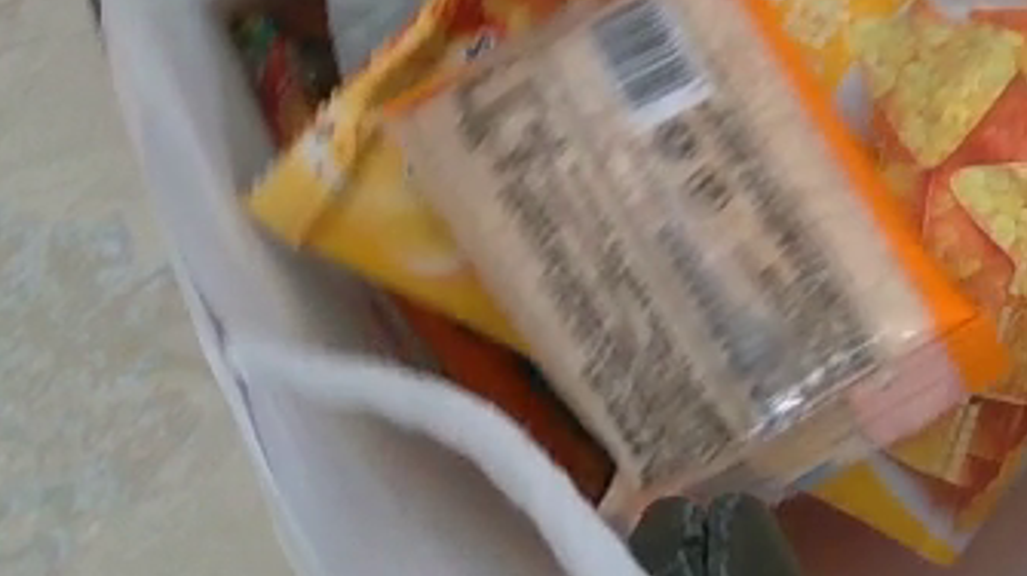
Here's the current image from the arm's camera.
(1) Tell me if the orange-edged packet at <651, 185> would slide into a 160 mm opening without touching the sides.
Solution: yes
